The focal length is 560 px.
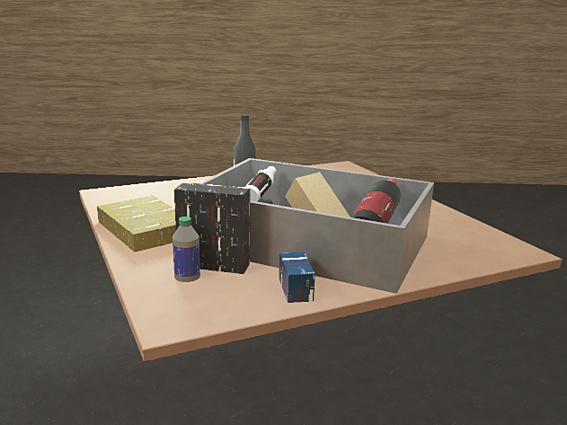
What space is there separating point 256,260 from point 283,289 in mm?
171

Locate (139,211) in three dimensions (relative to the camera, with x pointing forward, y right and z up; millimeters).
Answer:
(1687, -440, 3)

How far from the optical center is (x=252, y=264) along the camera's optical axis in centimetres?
148.4

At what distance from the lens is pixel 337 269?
1.400m

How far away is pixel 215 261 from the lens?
4.696 feet

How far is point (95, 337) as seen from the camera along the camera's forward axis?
97.66 inches

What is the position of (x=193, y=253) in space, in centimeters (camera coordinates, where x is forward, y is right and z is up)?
(136.0, -22.1, -10.2)

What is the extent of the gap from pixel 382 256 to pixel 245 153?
723 millimetres

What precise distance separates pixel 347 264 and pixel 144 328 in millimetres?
517

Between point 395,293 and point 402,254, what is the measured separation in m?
0.099

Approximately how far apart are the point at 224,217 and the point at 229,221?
0.053ft

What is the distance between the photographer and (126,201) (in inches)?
69.66

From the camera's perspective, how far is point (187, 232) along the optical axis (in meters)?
1.346

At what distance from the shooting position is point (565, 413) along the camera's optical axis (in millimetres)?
2117

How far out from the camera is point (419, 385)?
2245mm

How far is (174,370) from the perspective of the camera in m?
2.272

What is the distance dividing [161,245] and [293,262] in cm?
45.3

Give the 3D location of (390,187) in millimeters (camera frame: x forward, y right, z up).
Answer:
(1528, 289, 68)
